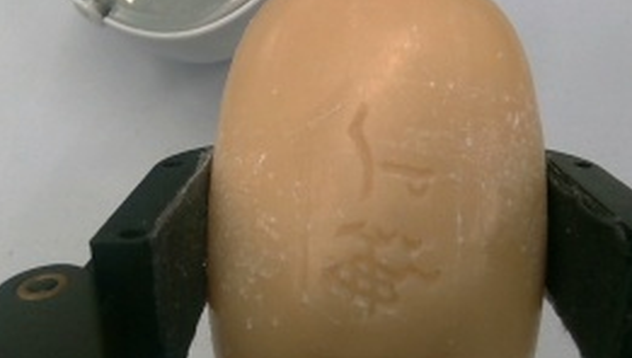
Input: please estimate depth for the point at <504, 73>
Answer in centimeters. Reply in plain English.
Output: Roughly 8.7 cm from the viewpoint.
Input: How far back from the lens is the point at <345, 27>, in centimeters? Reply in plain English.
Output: The depth is 8.6 cm.
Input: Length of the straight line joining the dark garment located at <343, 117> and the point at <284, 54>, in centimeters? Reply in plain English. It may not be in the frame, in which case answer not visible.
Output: not visible
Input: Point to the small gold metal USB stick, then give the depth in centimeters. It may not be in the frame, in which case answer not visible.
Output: not visible
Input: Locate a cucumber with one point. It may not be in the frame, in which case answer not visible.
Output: not visible
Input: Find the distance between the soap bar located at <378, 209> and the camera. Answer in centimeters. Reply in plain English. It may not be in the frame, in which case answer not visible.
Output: Close to 7.7 cm.
